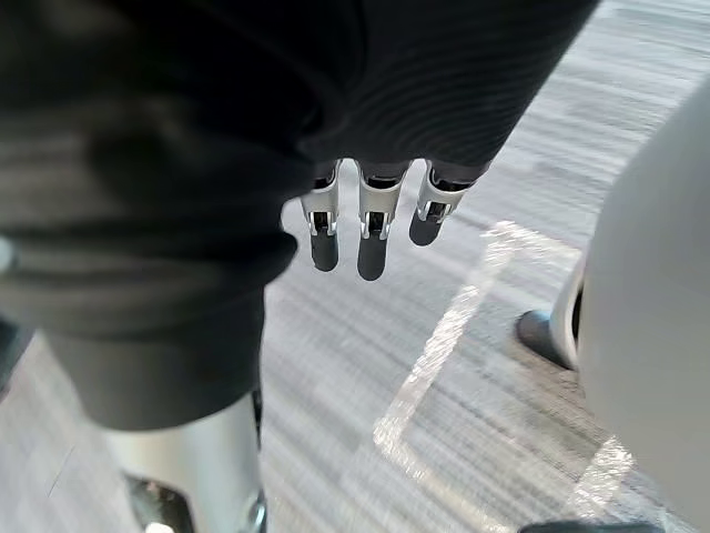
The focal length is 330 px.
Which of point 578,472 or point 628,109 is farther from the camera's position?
point 628,109

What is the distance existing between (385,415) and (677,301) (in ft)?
1.591

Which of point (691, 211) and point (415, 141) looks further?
point (691, 211)

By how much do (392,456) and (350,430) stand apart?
7.9cm

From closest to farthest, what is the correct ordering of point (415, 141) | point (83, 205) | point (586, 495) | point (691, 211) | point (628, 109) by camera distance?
point (83, 205) → point (415, 141) → point (691, 211) → point (586, 495) → point (628, 109)

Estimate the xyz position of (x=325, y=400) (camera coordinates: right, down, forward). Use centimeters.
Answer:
(-3.6, 21.3, 58.9)

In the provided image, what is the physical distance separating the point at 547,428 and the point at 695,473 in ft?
1.279

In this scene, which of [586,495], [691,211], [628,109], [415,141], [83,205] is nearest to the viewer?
[83,205]

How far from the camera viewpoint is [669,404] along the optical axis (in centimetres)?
12.1

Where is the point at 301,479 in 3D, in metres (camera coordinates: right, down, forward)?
(-0.077, 0.342, 0.572)

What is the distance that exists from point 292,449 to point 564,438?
0.424m

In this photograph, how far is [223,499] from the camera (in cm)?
6.0

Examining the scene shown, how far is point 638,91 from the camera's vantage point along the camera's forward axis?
517 mm

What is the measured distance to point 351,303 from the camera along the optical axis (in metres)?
0.615

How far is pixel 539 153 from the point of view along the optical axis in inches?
21.69

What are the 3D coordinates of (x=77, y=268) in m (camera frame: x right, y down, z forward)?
(-0.036, -0.002, 0.045)

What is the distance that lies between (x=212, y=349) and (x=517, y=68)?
6.7 centimetres

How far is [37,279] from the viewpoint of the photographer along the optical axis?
0.044 metres

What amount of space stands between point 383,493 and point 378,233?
0.505 meters

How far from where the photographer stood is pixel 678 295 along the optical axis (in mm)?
110

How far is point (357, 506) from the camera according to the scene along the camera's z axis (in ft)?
1.728

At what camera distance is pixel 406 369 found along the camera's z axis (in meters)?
0.548

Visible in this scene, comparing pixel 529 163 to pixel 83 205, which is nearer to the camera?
pixel 83 205
